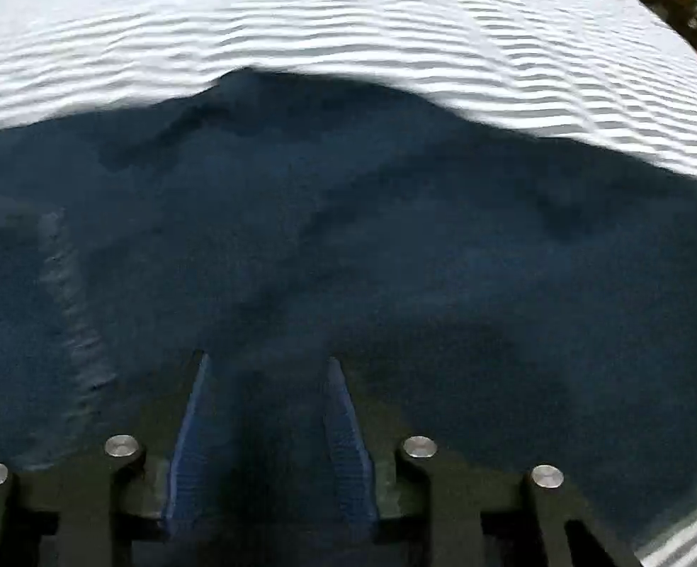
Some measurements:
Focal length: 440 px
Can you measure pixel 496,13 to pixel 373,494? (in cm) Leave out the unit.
44.5
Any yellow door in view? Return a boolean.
False
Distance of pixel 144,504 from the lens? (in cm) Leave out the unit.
6.1
